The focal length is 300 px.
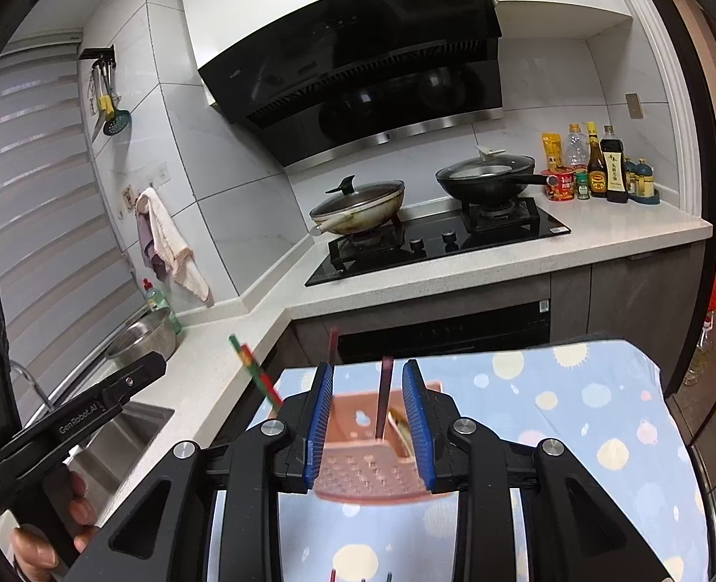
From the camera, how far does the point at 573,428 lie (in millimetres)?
276

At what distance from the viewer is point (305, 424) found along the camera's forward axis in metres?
0.082

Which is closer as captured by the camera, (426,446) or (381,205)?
(426,446)

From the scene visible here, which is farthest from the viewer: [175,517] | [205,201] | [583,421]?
[205,201]

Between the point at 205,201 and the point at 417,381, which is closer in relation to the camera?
the point at 417,381

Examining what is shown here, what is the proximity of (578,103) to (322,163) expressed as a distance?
1126 mm

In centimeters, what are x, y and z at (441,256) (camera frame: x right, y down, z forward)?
(21.0, -8.7, 73.0)

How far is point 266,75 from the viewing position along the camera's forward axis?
0.693 metres

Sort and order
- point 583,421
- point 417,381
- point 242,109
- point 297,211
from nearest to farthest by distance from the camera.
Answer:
point 417,381 < point 583,421 < point 242,109 < point 297,211

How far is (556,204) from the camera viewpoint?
32.43 inches

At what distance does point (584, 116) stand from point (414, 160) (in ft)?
2.555

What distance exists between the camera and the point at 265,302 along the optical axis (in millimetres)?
856

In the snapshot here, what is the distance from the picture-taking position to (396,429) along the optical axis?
0.279 metres

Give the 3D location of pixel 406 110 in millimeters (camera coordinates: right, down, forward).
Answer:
(165, -636, 896)

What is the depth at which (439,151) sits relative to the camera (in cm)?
102.8

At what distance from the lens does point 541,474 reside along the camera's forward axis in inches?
2.14

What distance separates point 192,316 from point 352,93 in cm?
91.9

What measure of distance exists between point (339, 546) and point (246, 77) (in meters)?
1.095

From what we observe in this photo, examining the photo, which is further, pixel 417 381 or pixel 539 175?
pixel 539 175

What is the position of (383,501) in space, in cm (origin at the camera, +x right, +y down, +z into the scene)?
(2.9, 25.3, 29.1)

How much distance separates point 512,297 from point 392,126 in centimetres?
73.2

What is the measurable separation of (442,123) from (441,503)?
110.0 centimetres

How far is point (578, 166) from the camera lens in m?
0.801
